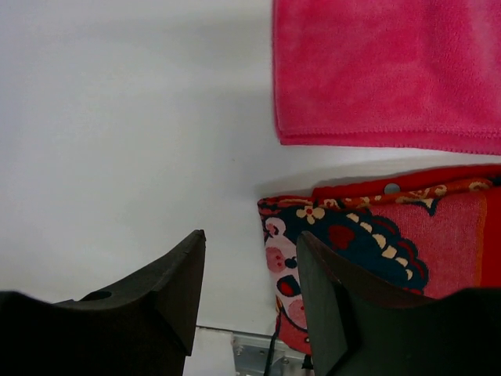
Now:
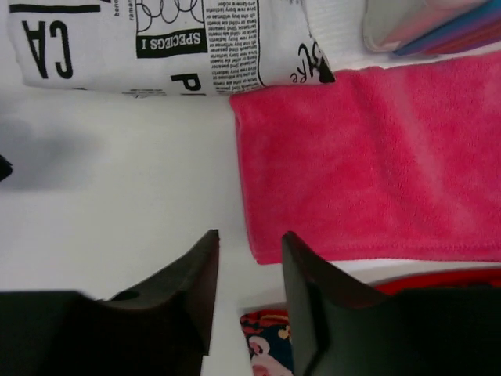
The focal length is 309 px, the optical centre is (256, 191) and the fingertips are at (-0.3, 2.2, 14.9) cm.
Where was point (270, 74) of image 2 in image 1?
out of view
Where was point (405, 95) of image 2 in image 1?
out of view
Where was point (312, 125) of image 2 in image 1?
out of view
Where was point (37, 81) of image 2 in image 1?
out of view
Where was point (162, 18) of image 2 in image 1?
out of view
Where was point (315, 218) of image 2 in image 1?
[348, 94]
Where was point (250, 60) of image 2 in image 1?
out of view
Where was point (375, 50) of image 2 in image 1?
out of view
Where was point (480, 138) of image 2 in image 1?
out of view
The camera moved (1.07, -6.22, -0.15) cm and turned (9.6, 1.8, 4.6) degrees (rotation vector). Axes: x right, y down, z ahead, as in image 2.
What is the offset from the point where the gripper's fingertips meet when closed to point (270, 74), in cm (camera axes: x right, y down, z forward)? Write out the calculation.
Same point in image 1: out of view, so can't triangulate
Depth by eye ≈ 20.6 cm
Right of the camera = (x - centre x) · depth / focal length = (270 - 256) · 20.6 / 309 = 0.9 cm
Down from the camera = (y - centre y) · depth / focal length = (74 - 191) · 20.6 / 309 = -7.8 cm
Offset = (right, down, depth) - fingertips = (0.9, -7.8, 20.6) - (-0.3, 2.2, 14.9) = (1.2, -10.0, 5.7) cm
Between the fingers? no
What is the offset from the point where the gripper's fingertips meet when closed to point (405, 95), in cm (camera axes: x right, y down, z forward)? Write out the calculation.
Same point in image 1: out of view, so can't triangulate
Depth by eye ≈ 21.6 cm
Right of the camera = (x - centre x) · depth / focal length = (405 - 256) · 21.6 / 309 = 10.4 cm
Down from the camera = (y - centre y) · depth / focal length = (95 - 191) · 21.6 / 309 = -6.7 cm
Offset = (right, down, depth) - fingertips = (10.4, -6.7, 21.6) - (-0.3, 2.2, 14.9) = (10.7, -8.9, 6.7) cm
Between the fingers? no
